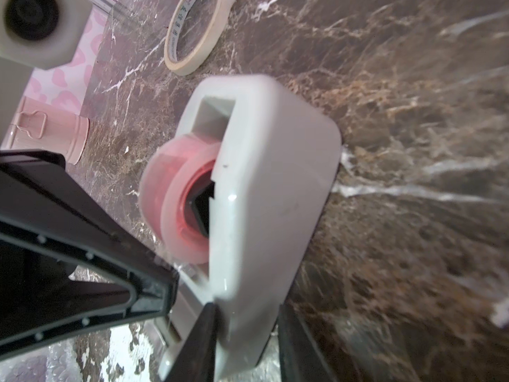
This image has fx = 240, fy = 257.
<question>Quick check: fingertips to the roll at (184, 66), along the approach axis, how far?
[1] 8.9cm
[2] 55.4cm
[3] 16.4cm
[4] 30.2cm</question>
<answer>3</answer>
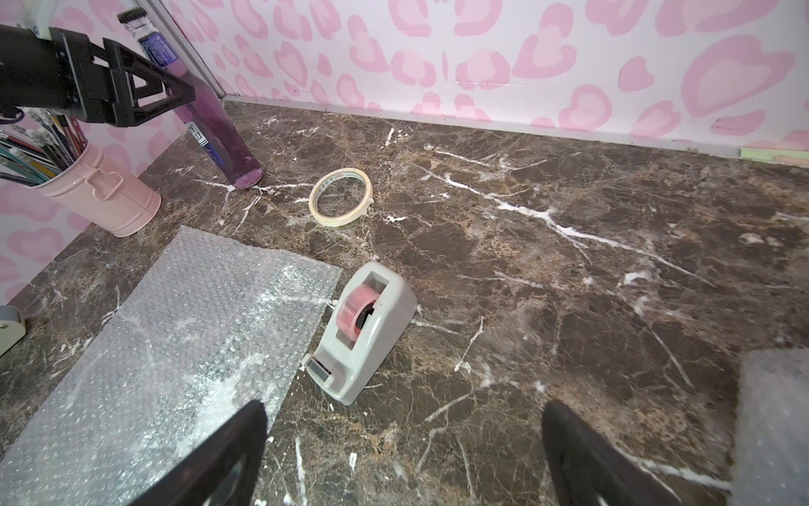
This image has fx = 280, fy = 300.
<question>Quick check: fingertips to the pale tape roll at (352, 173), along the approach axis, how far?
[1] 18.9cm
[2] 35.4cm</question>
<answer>2</answer>
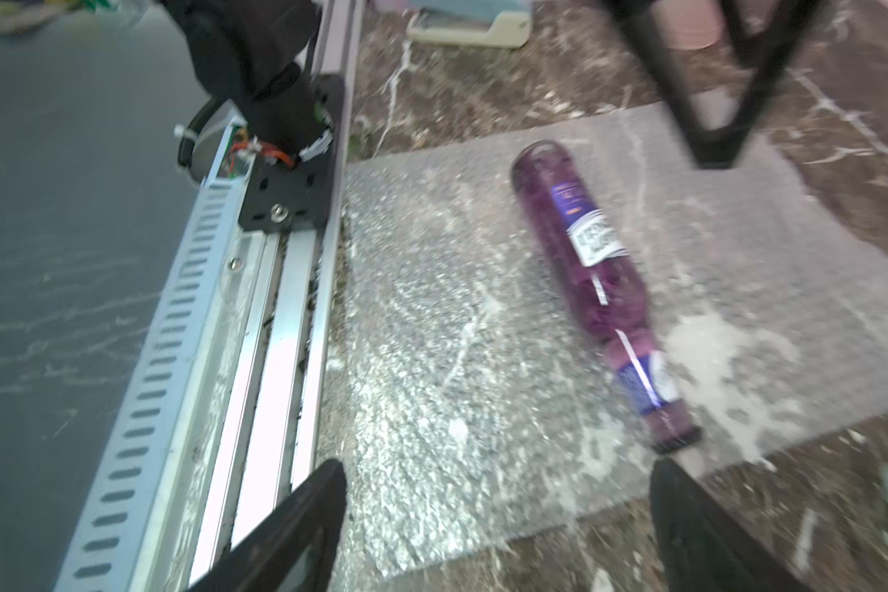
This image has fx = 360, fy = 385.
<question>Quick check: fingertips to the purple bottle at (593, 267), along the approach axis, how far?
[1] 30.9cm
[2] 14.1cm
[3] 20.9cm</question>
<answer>2</answer>
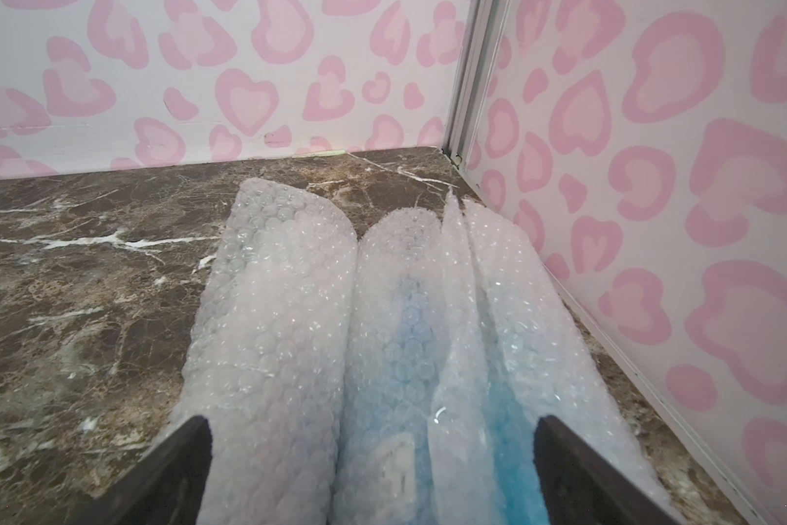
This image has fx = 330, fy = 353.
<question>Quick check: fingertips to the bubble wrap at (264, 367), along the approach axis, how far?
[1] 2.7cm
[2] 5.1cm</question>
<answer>2</answer>
